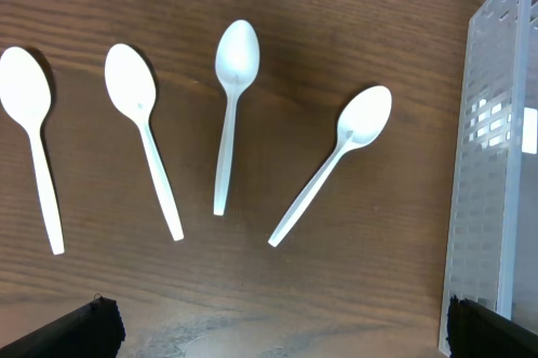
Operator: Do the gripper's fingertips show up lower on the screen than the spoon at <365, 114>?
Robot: Yes.
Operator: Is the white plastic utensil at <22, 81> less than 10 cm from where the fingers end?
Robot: No
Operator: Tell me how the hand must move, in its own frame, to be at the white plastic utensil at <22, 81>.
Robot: The gripper should go 21.1 cm left, 3.1 cm up and 22.4 cm forward.
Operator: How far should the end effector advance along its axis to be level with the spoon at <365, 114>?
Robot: About 23.9 cm.
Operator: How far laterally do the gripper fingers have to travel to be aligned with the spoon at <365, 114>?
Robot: Something like 7.5 cm right.
